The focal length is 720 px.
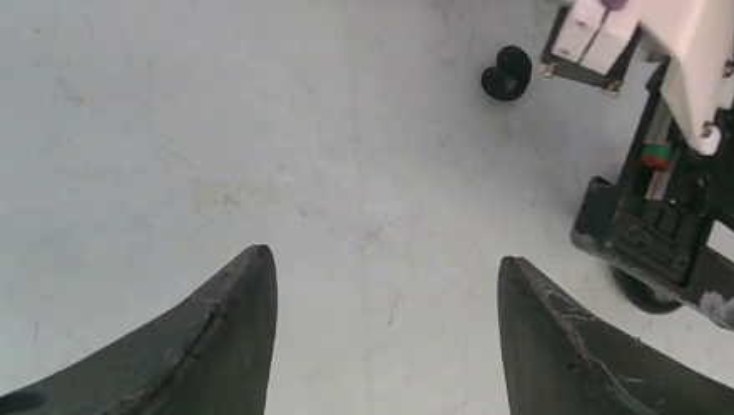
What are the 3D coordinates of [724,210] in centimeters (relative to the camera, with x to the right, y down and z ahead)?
(11.2, 0.1, 21.9)

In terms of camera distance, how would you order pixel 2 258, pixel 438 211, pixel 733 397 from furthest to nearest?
pixel 438 211 → pixel 2 258 → pixel 733 397

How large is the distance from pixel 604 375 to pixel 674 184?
148 mm

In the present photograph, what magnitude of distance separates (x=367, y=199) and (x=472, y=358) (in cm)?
8.2

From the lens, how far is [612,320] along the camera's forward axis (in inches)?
13.39

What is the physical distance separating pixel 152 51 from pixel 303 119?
65mm

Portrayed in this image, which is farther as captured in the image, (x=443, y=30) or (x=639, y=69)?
(x=639, y=69)

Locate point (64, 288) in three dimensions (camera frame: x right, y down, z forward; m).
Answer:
(-0.106, 0.028, 0.256)

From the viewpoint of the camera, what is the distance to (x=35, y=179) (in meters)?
0.259

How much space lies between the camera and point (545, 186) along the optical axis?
0.339m

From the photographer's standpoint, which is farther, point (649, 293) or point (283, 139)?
point (649, 293)

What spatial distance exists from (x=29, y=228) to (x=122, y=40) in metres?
0.079

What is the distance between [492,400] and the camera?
1.015 ft

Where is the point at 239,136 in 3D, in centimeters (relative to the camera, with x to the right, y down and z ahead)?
(-5.0, -2.9, 28.9)

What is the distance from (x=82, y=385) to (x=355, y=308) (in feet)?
0.689

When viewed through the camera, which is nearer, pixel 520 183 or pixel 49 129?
pixel 49 129

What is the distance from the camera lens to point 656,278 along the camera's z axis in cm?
23.0

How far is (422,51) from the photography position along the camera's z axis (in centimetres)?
32.7

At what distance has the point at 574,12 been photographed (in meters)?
0.181

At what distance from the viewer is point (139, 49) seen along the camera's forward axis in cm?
28.0

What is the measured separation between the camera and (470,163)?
1.070 feet

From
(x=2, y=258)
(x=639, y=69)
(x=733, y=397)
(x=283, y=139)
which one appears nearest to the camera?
(x=733, y=397)

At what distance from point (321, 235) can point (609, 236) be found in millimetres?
120
